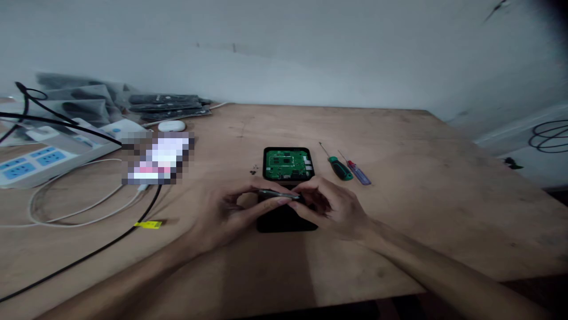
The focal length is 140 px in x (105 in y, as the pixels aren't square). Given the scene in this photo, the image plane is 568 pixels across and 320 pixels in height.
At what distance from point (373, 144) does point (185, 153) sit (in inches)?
19.94

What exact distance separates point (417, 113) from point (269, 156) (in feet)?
2.07

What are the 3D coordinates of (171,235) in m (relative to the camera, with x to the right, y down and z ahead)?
(-0.180, 0.158, 0.226)

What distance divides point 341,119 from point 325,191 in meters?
0.40

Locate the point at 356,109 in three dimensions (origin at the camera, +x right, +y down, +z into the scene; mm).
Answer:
(276, -256, 523)

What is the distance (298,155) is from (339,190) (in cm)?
17.4

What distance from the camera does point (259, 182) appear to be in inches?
6.70

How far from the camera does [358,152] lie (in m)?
0.37

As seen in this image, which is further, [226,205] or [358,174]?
[358,174]

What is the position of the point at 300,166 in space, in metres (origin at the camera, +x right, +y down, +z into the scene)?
(0.040, 0.015, 0.319)

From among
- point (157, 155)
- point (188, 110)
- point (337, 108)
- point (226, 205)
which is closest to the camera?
point (226, 205)

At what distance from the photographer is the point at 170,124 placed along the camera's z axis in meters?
0.36

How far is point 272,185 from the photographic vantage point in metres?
0.17

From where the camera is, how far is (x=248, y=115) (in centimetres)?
43.9

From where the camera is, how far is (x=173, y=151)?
1.062 ft

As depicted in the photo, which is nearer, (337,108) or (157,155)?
(157,155)

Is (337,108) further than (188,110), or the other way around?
(337,108)

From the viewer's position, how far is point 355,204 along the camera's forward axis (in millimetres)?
184

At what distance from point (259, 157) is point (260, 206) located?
0.592 feet

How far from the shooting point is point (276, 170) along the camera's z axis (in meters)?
0.31

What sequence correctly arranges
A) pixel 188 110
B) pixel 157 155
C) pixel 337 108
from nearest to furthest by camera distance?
1. pixel 157 155
2. pixel 188 110
3. pixel 337 108

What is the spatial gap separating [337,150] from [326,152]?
34 mm

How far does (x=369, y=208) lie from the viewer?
0.28 m
